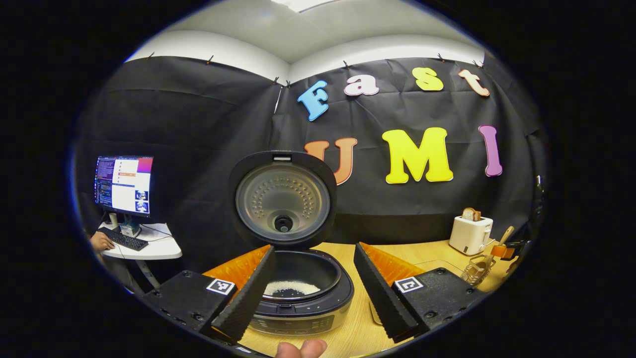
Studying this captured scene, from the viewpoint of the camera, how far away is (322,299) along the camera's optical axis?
0.516 feet

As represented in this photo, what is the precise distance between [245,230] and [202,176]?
26.52 inches

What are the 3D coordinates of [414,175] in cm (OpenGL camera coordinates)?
(43.3, 2.7, -59.9)

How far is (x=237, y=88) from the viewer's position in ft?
2.58

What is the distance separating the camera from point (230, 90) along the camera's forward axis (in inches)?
29.57

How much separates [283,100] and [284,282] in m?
1.24

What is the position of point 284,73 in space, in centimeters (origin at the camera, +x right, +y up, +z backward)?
(-37.2, 143.2, -141.2)

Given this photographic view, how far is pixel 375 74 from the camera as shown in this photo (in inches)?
27.61

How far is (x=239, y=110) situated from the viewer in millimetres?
843

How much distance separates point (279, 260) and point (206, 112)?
3.106ft

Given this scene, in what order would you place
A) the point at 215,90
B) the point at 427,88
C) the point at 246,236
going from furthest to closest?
the point at 215,90 > the point at 427,88 > the point at 246,236

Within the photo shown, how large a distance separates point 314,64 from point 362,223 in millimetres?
1752

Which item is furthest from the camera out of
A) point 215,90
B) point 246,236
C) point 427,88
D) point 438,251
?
point 215,90

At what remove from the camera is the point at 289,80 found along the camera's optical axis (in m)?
1.07

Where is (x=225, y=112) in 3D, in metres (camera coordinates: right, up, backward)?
(-0.561, 0.486, -0.775)

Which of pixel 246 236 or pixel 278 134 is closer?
pixel 246 236

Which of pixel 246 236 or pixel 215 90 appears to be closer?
pixel 246 236

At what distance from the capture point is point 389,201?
65.3 cm

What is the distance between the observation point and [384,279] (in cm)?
7.8

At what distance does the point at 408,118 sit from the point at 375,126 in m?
0.18

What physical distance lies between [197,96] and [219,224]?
88.8 centimetres

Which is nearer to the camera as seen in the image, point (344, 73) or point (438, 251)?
point (438, 251)

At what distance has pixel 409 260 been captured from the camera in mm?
448
